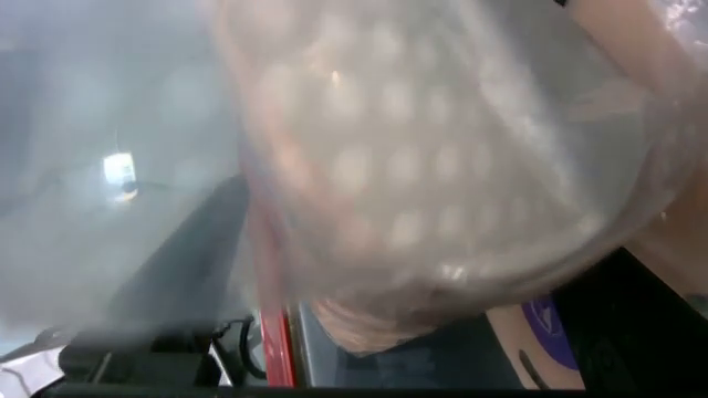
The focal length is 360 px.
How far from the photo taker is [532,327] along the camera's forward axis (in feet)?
0.592

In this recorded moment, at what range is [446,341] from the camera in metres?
0.236

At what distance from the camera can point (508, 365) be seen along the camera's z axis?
0.226m

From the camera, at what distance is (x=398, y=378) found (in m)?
0.228

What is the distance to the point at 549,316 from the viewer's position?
0.163 metres

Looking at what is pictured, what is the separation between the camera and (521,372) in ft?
0.695

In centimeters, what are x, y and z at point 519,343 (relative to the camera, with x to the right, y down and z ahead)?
(9.3, 8.0, 20.1)

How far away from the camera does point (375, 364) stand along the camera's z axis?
232mm

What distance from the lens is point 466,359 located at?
0.230m

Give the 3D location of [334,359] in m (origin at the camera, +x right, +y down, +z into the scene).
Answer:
(-0.011, 0.103, 0.233)

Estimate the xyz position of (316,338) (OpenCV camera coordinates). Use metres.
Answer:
(-0.022, 0.091, 0.237)

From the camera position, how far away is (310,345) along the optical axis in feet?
0.774
